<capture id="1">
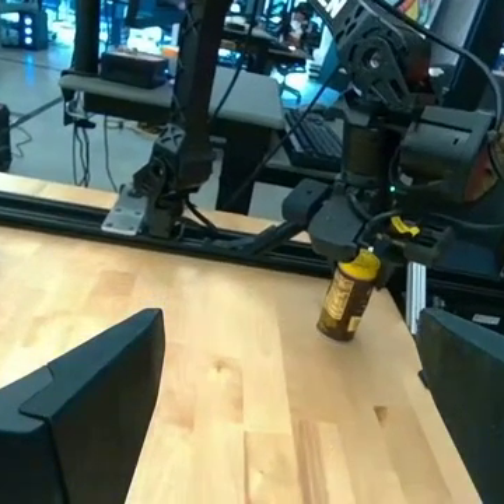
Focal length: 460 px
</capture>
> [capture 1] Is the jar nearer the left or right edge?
Right.
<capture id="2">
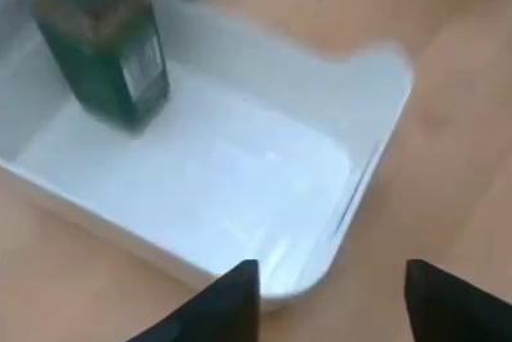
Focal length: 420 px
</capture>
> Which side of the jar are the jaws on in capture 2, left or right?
Right.
